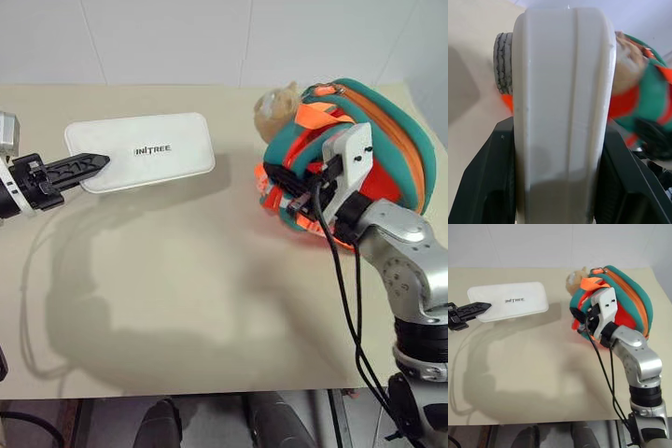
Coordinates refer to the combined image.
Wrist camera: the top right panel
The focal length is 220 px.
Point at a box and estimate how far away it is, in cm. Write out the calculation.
Pixel: (562, 113)
Edge pixels: (514, 124), (605, 124)
Apparent span = 605 - 514 = 91 px
Actual span: about 2.7 cm
Distance = focal length * actual span / apparent span = 220 * 2.7 / 91 = 6.5 cm
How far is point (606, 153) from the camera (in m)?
0.066
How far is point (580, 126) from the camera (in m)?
0.063
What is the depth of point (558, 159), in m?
0.065
